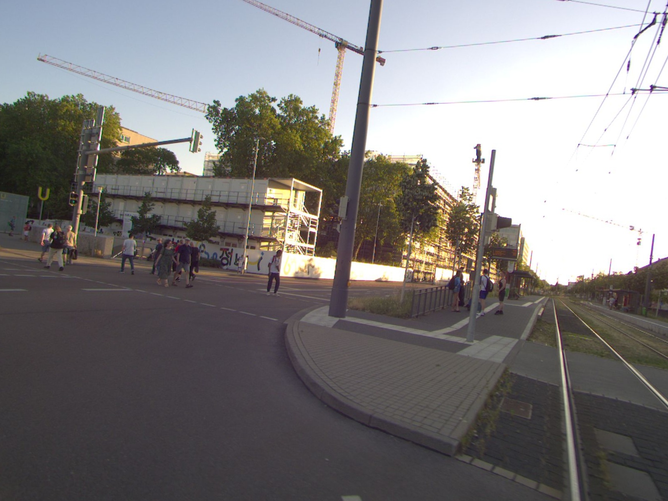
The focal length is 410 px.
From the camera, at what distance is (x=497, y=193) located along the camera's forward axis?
10156 millimetres

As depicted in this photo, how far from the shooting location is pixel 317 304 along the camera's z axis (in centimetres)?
1539

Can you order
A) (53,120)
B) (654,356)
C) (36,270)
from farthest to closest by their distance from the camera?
(53,120), (36,270), (654,356)

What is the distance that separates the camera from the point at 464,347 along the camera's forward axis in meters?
9.03

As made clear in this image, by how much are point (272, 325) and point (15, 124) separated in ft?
307

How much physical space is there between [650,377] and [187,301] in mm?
11375

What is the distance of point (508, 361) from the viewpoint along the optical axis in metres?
7.94

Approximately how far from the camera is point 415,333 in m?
10.4

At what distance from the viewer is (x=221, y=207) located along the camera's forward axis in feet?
138

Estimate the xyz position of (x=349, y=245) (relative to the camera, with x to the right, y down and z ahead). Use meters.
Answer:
(0.44, -0.13, 11.52)

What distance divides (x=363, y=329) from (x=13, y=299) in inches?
293

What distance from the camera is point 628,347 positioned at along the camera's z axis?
1417cm

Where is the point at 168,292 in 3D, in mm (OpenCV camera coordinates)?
(-5373, 1330, 13576)

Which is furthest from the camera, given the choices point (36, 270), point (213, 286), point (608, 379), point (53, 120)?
point (53, 120)

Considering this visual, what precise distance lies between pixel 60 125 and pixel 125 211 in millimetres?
41442

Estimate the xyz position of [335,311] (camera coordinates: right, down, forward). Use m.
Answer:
(0.06, 1.65, 11.46)

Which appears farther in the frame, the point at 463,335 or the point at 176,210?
the point at 176,210

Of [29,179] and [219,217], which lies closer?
[219,217]

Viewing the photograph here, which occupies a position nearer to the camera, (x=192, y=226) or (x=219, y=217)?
(x=192, y=226)

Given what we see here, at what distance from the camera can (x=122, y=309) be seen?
8833 millimetres

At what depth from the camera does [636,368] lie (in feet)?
31.1

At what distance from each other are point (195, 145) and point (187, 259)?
4.77 m

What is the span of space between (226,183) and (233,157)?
39.2 ft
